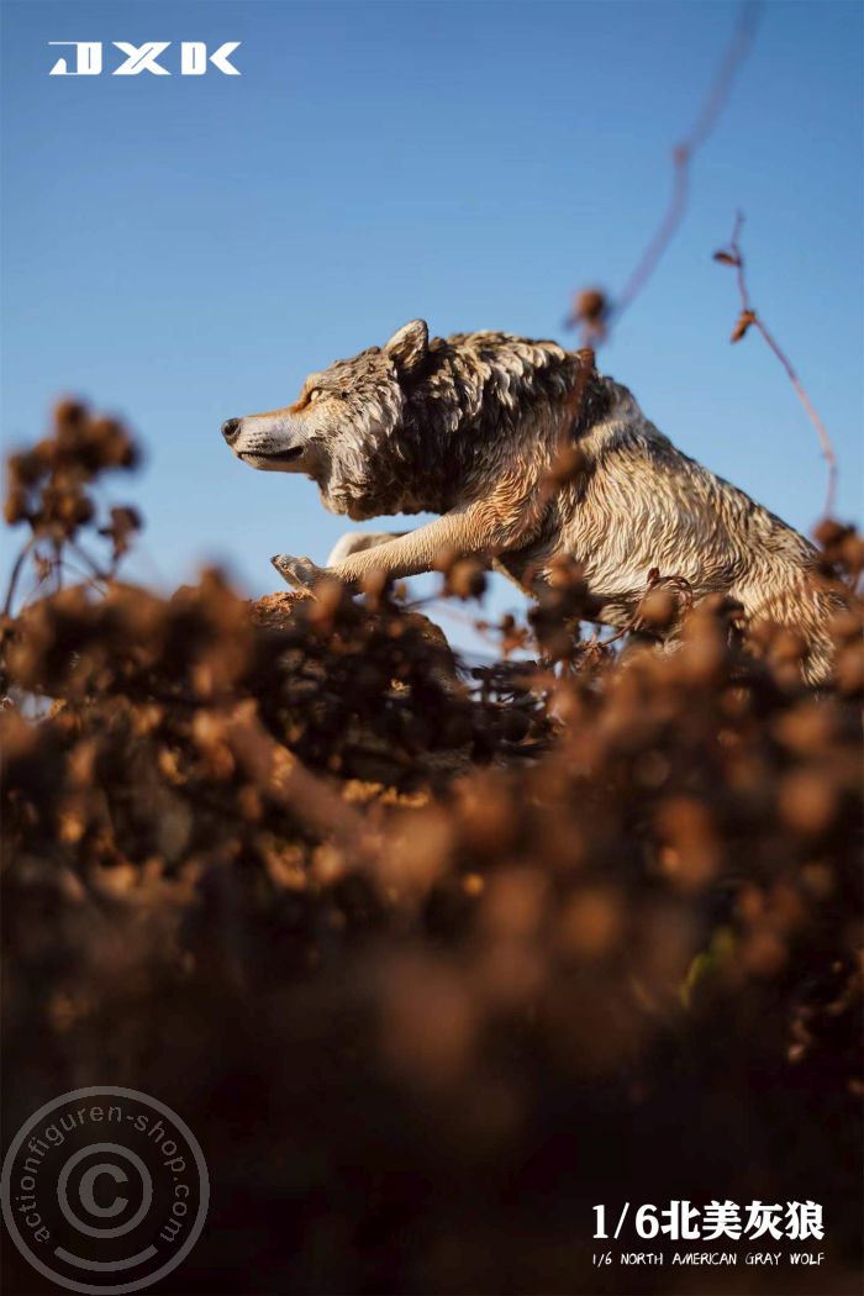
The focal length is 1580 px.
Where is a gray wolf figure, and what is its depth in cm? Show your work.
Location: (502, 470)
Edges: (233, 419), (834, 595)
Apparent span = √((834 - 233)² + (595 - 419)²) = 626 px
True span ≈ 20.0 cm
Distance = focal length · true span / apparent span = 1580 · 20.0 / 626 = 50.5 cm
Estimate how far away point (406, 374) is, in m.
0.505
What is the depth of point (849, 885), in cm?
26.1
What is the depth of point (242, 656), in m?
0.278
